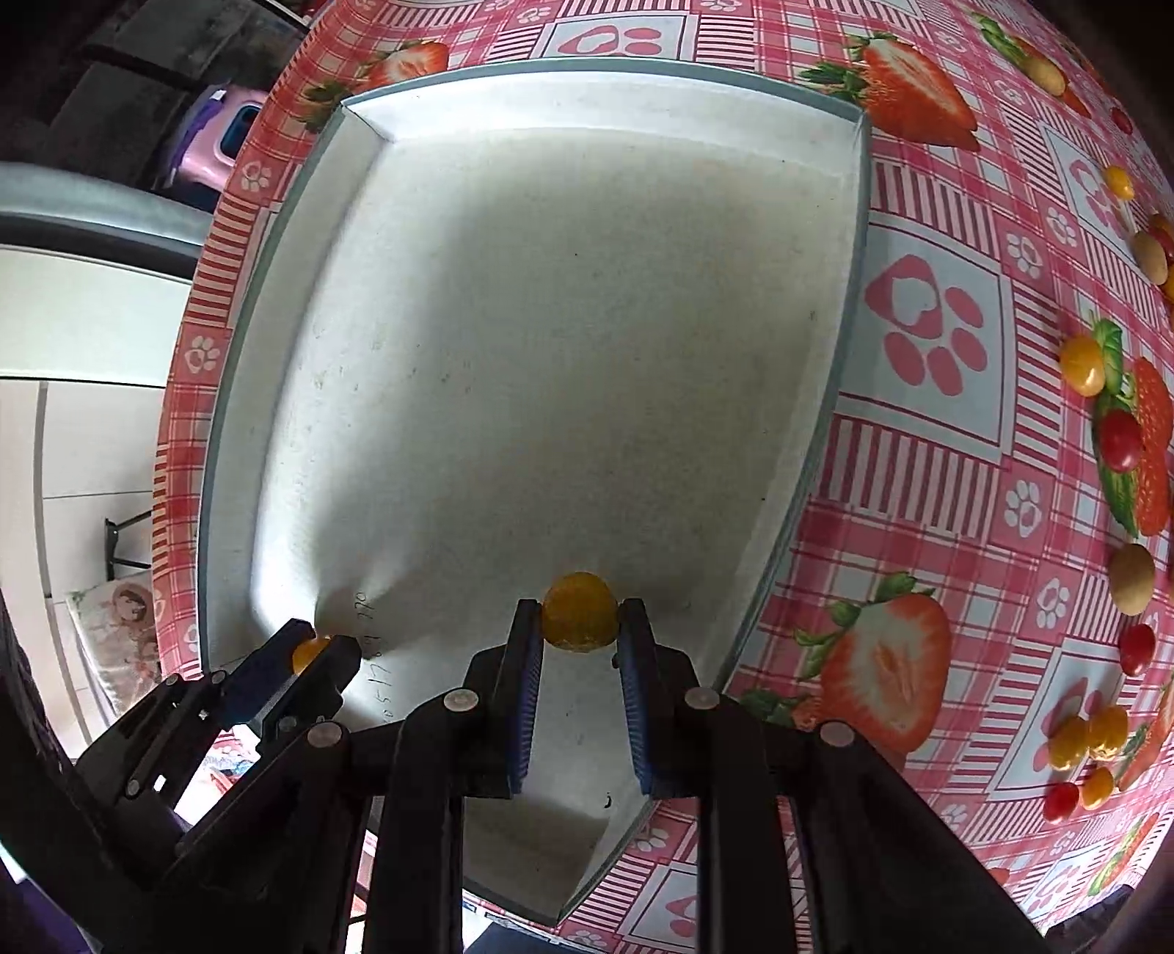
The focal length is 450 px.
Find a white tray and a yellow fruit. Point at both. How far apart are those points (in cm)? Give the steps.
White tray: at (540, 332), depth ~ 13.5 cm
Yellow fruit: at (580, 621), depth ~ 11.3 cm
Gap in the image plane ~ 8.4 cm
Depth gap = 13.5 - 11.3 = 2.2 cm
Total distance = sqrt(gap in the image plane**2 + depth gap**2) = sqrt(8.4**2 + 2.2**2) = 8.7 cm
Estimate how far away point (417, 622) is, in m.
0.154
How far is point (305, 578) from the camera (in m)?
0.171
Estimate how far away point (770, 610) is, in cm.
12.1
